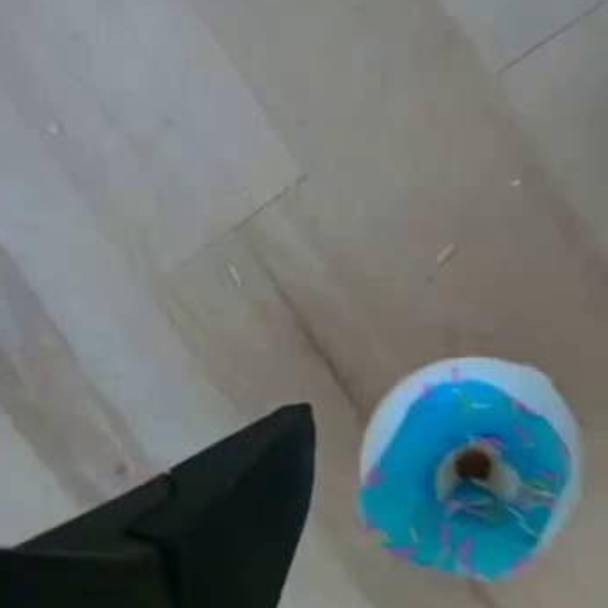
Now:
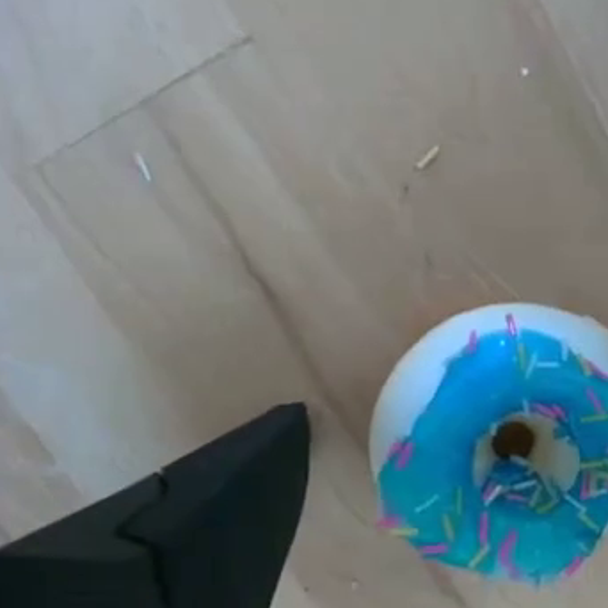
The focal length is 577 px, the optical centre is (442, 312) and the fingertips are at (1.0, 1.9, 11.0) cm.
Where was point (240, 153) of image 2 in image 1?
[303, 258]
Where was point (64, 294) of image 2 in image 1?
[180, 368]
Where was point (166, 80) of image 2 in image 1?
[250, 211]
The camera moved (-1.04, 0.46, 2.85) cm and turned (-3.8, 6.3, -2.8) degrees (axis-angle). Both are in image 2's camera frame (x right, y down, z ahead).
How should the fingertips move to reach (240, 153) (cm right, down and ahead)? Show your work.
In image 1: (303, 258)
Lens distortion: small
With the camera's turn undone = (303, 258) rotated by (3.8, -6.3, 2.8) degrees = (236, 208)
Disparity in y = 208 - 153 = 55 px
Pixels from centre = 208 - 312 = -104 px
Depth = (focal length * move down - pixels from centre * move ahead) / disparity = (577 * 0.46 - (-104) * 2.85) / 55 = (265.42 - (-296.4)) / 55 = 561.82 / 55 = 10.2 cm
Right of the camera = (x - centre x) * depth / focal length = (240 - 442) * 10.2 / 577 = -3.6 cm
Down from the camera = (y - centre y) * depth / focal length = (153 - 312) * 10.2 / 577 = -2.8 cm
Offset = (right, down, depth) - fingertips = (-3.6, -2.8, 10.2) - (1.0, 1.9, 11.0) = (-4.6, -4.7, -0.8) cm
Between the fingers? no
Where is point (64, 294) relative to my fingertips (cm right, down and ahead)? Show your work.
In image 1: (180, 368)
Lens distortion: small
With the camera's turn undone = (180, 368) rotated by (3.8, -6.3, 2.8) degrees = (99, 317)
Disparity in x = 99 - 64 = 35 px
Pixels from centre = 99 - 442 = -343 px
Depth = (focal length * move right - pixels from centre * move ahead) / disparity = (577 * (-1.04) - (-343) * 2.85) / 35 = (-600.08 - (-977.55)) / 35 = 377.47 / 35 = 10.8 cm
Right of the camera = (x - centre x) * depth / focal length = (64 - 442) * 10.8 / 577 = -7.1 cm
Down from the camera = (y - centre y) * depth / focal length = (294 - 312) * 10.8 / 577 = -0.3 cm
Offset = (right, down, depth) - fingertips = (-7.1, -0.3, 10.8) - (1.0, 1.9, 11.0) = (-8.1, -2.2, -0.2) cm
Between the fingers? no
